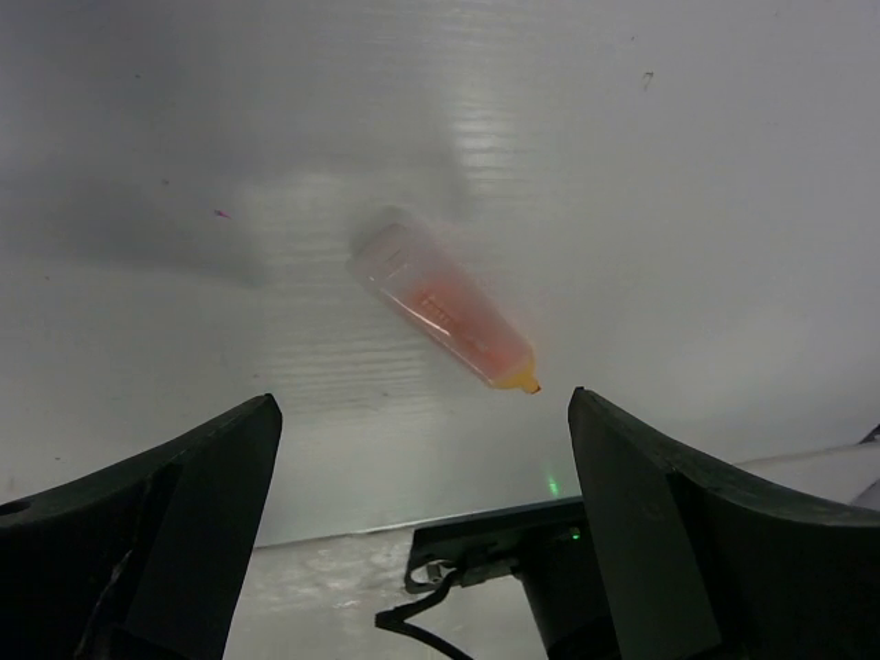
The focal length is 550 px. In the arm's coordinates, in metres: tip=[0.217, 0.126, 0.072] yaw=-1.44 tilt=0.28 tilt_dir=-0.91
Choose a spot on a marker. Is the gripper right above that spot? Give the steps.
Marker: pixel (443, 305)
Going straight down, the gripper lands at: (388, 288)
Offset right in the picture ≈ 0.019 m
Offset up in the picture ≈ -0.008 m
Picture right, in the arm's axes = (cos(yaw), sin(yaw)) = (cos(-1.44), sin(-1.44)) = (0.130, -0.991)
Picture up, in the arm's axes = (-sin(yaw), cos(yaw)) = (0.991, 0.130)
Move = offset right × picture right + offset up × picture up = 0.019 × (0.130, -0.991) + (-0.008) × (0.991, 0.130) = (-0.005, -0.020) m
New position = tip + move = (0.217, 0.126) + (-0.005, -0.020) = (0.212, 0.106) m
Length of the move = √((-0.005)² + (-0.020)²) = 0.021 m
Lined up (within 0.02 m)? 0.021 ≥ 0.02, so no
